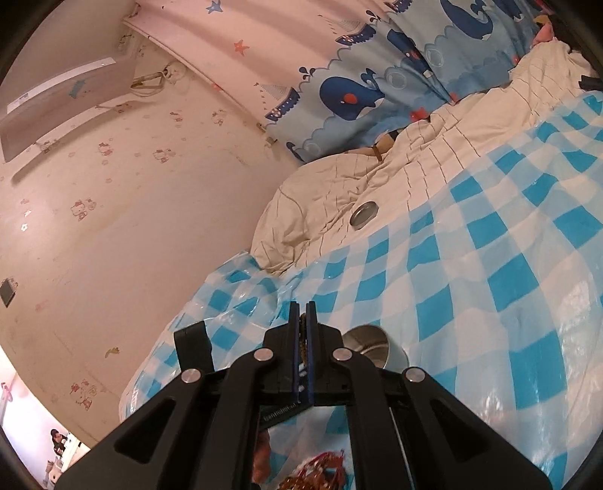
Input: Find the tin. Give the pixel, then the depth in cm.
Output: 377,347, 27.3 cm
